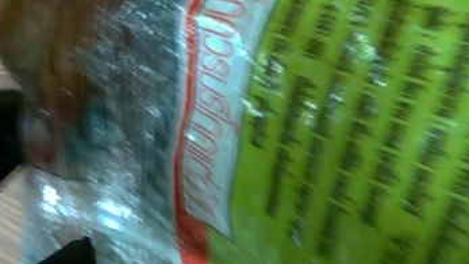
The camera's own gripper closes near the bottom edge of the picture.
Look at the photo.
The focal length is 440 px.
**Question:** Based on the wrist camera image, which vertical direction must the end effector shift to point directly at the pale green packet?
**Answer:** Up

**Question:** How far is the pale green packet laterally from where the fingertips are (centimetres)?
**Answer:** Right 3.0cm

